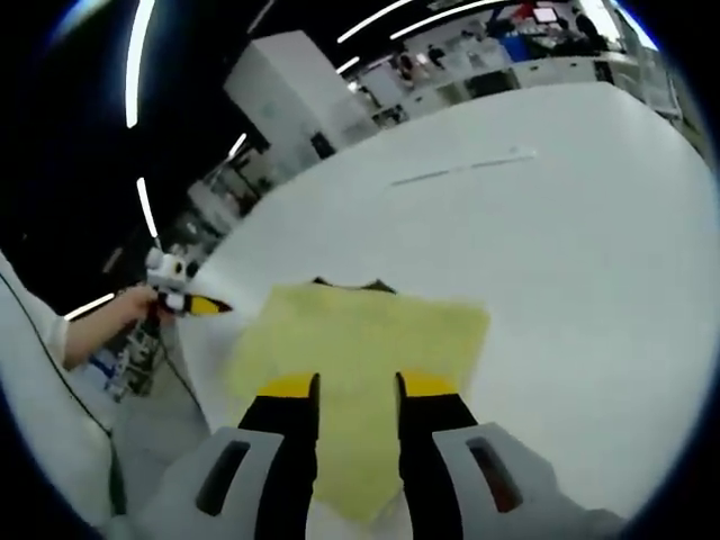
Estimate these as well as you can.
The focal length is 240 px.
I'm trying to figure out if the point at <244, 198> or the point at <332, 426> is closer to the camera. Which?
=> Closer: the point at <332, 426>
Is the point at <213, 273> nearer to the point the photo was taken from than the point at <478, 136>?
=> no
depth check: the point at <532, 181> beyond the point at <298, 153>?
=> no
Depth to the point at <199, 299>, please. (Unit: centimetres)
=> It's about 35.9 cm away.
From the point at <298, 153>, how far is the point at <244, 198> (centimetres)?
=> 296.3 cm
How far is the point at <532, 181> from the point at <213, 273> (centimetres)?
=> approx 123.7 cm
